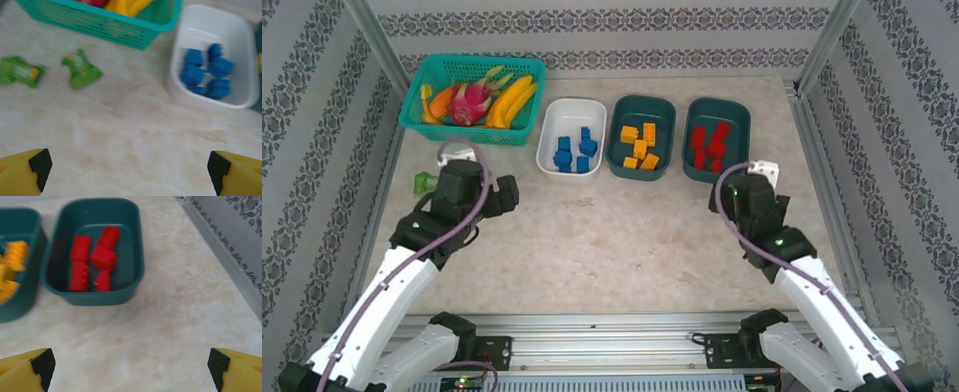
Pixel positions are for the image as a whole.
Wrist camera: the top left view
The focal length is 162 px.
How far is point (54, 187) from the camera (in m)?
0.254
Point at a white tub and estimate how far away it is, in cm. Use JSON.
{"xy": [176, 88], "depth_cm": 30.2}
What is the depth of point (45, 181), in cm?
8.9
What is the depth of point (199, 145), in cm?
31.0
